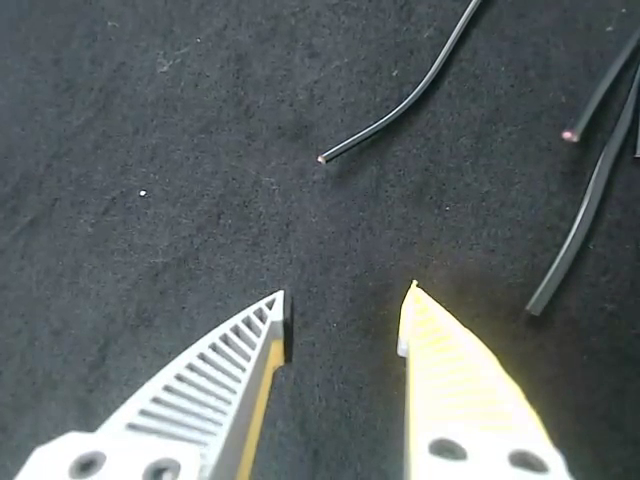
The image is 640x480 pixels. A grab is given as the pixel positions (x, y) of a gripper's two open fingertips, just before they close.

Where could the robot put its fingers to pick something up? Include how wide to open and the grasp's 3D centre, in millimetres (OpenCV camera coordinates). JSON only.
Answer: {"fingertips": [[315, 91], [397, 200]], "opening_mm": 50, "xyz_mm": [16, -32, 160]}

